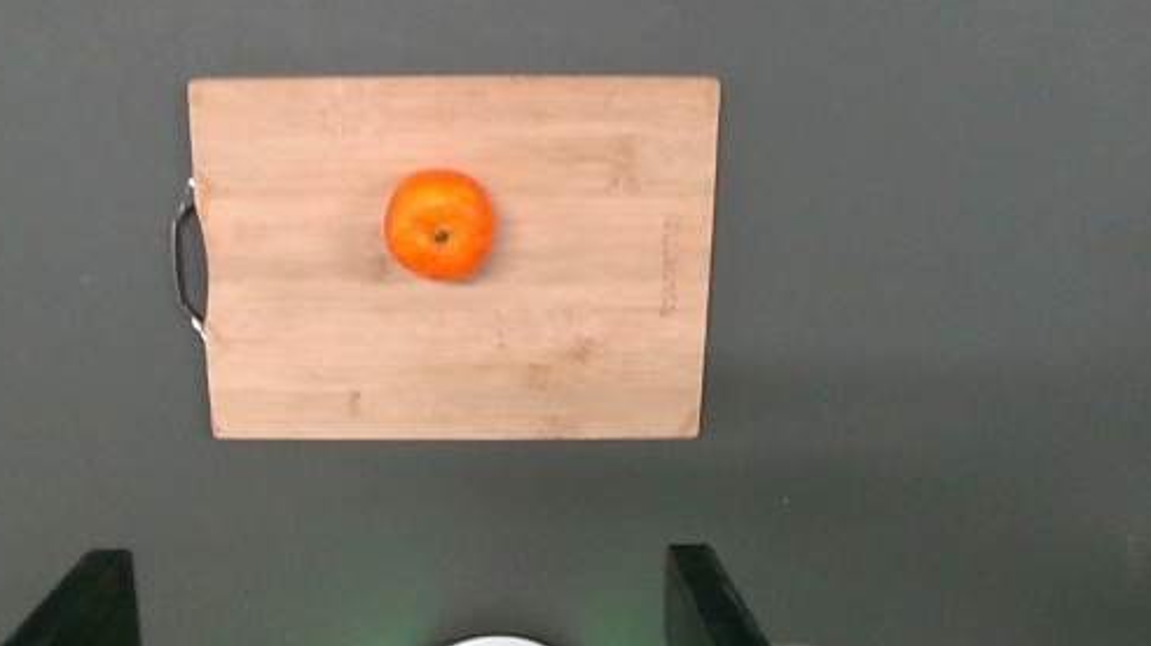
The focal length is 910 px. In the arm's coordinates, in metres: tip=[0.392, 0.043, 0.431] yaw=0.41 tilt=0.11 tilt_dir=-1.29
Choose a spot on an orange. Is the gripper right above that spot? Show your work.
Orange: at (440, 216)
Where the gripper would land: (452, 243)
Offset right in the picture ≈ -0.006 m
Offset up in the picture ≈ 0.016 m
Picture right, in the arm's axes = (cos(yaw), sin(yaw)) = (cos(0.41), sin(0.41)) = (0.917, 0.399)
Picture up, in the arm's axes = (-sin(yaw), cos(yaw)) = (-0.399, 0.917)
Move = offset right × picture right + offset up × picture up = -0.006 × (0.917, 0.399) + 0.016 × (-0.399, 0.917) = (-0.012, 0.012) m
Goal = tip + move = (0.392, 0.043) + (-0.012, 0.012) = (0.380, 0.055) m
Distance to move = √((-0.012)² + 0.012²) = 0.017 m
Lined up (within 0.02 m)? 0.017 < 0.02, so yes
